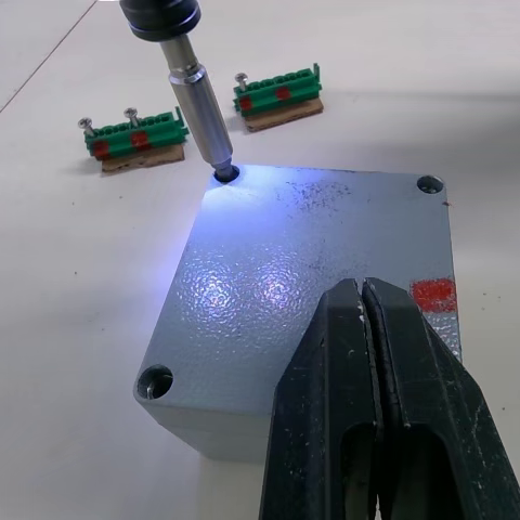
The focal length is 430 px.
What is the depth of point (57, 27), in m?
0.315
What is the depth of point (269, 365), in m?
0.097
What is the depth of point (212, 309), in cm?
10.7
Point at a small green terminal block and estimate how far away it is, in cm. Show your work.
Location: (261, 96)
Edges: (235, 98), (319, 82)
Apparent size = √((319 - 235)² + (98 - 82)²) = 86 px
Physical size ≈ 4.7 cm
Distance = focal length · physical size / apparent size = 430 · 4.7 / 86 = 23.5 cm
